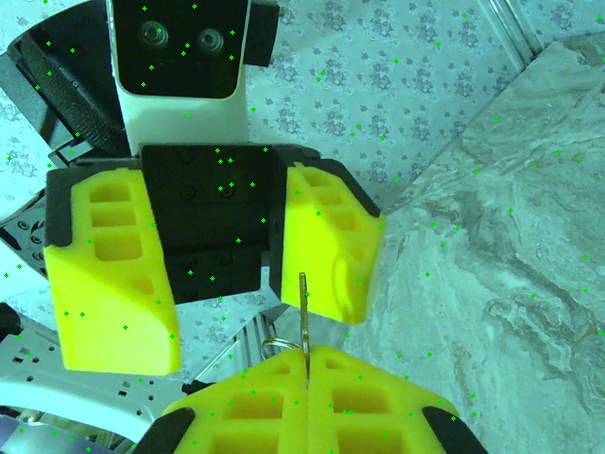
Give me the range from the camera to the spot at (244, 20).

12.8 centimeters

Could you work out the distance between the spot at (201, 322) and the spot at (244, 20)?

69.7 centimeters

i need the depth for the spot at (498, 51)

69.7 centimeters

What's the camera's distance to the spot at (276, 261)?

16.0 centimeters

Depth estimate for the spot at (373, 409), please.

7.3 centimeters

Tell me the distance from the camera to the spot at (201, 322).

74.6 centimeters

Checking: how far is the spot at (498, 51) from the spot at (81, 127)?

75.8 centimeters

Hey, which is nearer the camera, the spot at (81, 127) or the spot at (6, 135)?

the spot at (81, 127)

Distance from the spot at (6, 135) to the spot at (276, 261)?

62.6 centimeters

